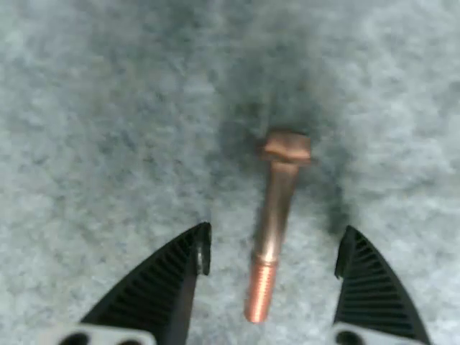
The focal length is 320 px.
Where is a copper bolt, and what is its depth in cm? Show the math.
Location: (277, 215)
Endpoints: (269, 308), (288, 131)
Size in the image = sqrt((288 - 269)**2 + (308 - 131)**2) = 178 px
Physical size ~ 6.8 cm
Depth = focal length * physical size / size in the image = 320 * 6.8 / 178 = 12.2 cm
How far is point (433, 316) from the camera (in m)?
0.132
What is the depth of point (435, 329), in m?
0.134
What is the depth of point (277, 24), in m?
0.108
